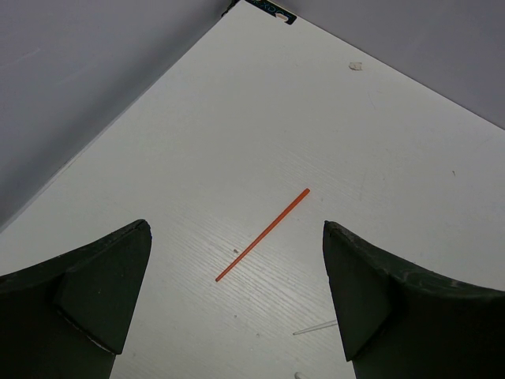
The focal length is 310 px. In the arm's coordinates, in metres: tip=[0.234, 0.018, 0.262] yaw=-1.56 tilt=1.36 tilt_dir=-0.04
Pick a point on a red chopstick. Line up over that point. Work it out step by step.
Red chopstick: pixel (304, 193)
Going straight down, the gripper lands at: (197, 299)
Error right in the image: about 0.145 m
Error up in the image: about 0.152 m
Image right, in the arm's axes = (cos(yaw), sin(yaw)) = (cos(-1.56), sin(-1.56)) = (0.011, -1.000)
Image up, in the arm's axes = (-sin(yaw), cos(yaw)) = (1.000, 0.011)
Move = error right * image right + error up * image up = 0.145 * (0.011, -1.000) + 0.152 * (1.000, 0.011) = (0.154, -0.143) m
Goal = tip + move = (0.234, 0.018) + (0.154, -0.143) = (0.388, -0.125) m
Distance to move = sqrt(0.154^2 + (-0.143)^2) = 0.210 m
Lined up before the move (within 0.02 m)? 0.210 >= 0.02, so no
